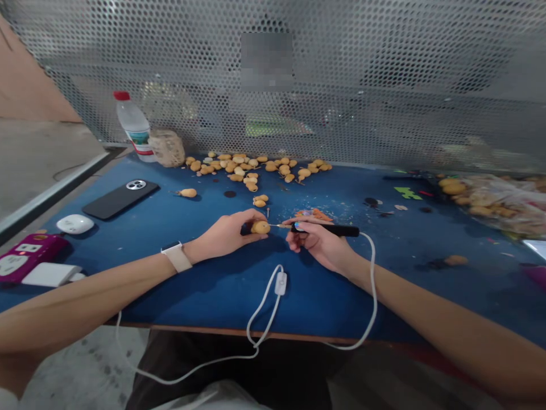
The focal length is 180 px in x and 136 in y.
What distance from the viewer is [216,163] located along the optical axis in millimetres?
515

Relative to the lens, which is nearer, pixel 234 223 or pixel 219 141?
pixel 234 223

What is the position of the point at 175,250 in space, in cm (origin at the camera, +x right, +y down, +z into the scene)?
(-14.6, 9.1, 24.1)

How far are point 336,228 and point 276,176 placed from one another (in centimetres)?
29.6

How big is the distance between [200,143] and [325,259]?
56.7 centimetres

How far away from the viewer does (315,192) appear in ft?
1.698

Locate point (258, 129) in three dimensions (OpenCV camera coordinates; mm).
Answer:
(-49, -314, 568)

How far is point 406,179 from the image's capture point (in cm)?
67.2

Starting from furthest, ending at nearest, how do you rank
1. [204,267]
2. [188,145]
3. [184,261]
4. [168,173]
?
[188,145]
[168,173]
[204,267]
[184,261]

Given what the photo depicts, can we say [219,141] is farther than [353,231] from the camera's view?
Yes

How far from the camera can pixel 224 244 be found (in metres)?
0.284

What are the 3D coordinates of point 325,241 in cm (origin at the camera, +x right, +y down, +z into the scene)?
(7.8, 7.6, 29.1)

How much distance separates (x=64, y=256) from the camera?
9.60 inches

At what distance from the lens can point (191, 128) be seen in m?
0.543

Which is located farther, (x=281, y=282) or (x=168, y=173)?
(x=168, y=173)

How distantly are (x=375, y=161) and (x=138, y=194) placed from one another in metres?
0.734

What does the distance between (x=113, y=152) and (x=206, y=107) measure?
395 mm

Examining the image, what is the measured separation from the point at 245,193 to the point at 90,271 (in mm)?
371

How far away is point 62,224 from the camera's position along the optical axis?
27.3cm

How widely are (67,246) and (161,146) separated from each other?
1.164 ft

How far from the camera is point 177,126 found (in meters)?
0.536

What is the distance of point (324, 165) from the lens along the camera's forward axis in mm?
609

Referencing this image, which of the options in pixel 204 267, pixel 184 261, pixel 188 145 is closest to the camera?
pixel 184 261
